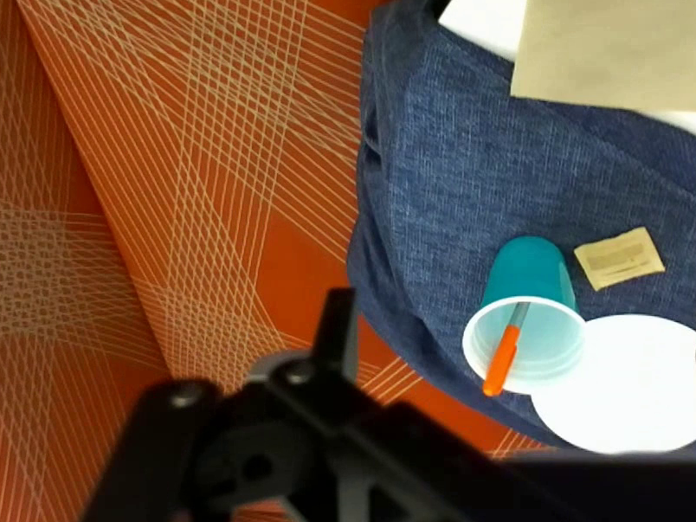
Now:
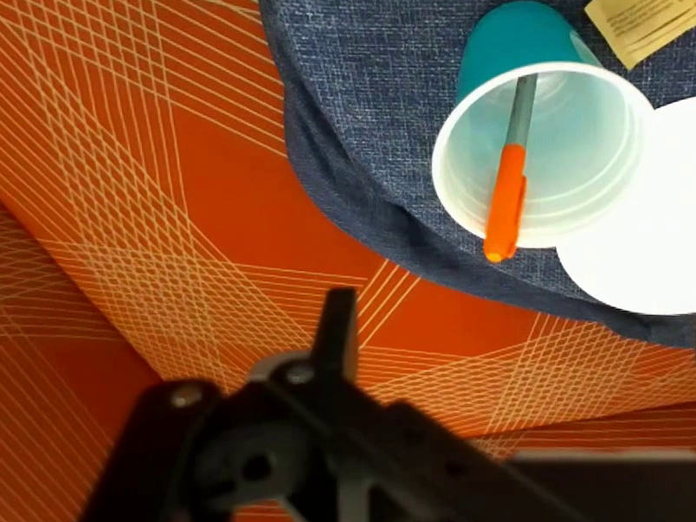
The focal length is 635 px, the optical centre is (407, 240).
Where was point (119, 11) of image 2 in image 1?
[256, 138]
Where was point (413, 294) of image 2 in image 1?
[414, 389]
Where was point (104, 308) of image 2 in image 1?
[161, 341]
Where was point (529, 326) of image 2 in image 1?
[500, 438]
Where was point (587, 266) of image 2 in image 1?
[548, 405]
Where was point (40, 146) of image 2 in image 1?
[162, 211]
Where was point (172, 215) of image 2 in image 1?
[243, 283]
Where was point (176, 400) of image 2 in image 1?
on the gripper
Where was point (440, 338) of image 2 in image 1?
hidden
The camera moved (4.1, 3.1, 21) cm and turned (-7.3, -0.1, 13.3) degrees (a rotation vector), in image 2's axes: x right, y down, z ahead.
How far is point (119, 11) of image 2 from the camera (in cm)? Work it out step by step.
In image 1: (256, 138)
Lens distortion: small
Corrected for the turn = (256, 138) rotated by (7.3, 0.1, -13.3) degrees = (224, 92)
Disparity in x = 224 - 119 = 105 px
Pixels from centre = 224 - 407 = -183 px
Depth = (focal length * move right - pixels from centre * move ahead) / disparity = (635 * 4.1 - (-183) * 21) / 105 = (2603.5 - (-3843)) / 105 = 6446.5 / 105 = 61.4 cm
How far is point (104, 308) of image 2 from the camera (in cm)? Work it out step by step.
In image 1: (161, 341)
Lens distortion: small
Corrected for the turn = (161, 341) rotated by (7.3, 0.1, -13.3) degrees = (187, 312)
Disparity in x = 187 - 104 = 83 px
Pixels from centre = 187 - 407 = -220 px
Depth = (focal length * move right - pixels from centre * move ahead) / disparity = (635 * 4.1 - (-220) * 21) / 83 = (2603.5 - (-4620)) / 83 = 7223.5 / 83 = 87.0 cm
